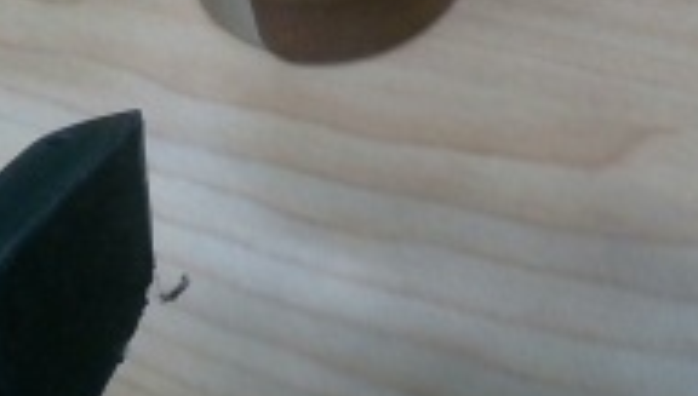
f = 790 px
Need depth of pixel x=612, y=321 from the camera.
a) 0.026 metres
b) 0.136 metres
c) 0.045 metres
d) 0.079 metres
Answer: b) 0.136 metres
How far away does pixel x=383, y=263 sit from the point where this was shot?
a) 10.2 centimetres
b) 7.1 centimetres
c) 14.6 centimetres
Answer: c) 14.6 centimetres
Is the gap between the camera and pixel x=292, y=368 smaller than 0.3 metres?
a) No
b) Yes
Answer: b) Yes
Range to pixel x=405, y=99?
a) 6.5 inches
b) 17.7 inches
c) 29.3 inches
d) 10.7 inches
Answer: a) 6.5 inches
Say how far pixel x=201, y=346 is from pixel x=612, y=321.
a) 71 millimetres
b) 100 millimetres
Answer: a) 71 millimetres
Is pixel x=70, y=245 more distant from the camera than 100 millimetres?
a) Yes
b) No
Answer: b) No
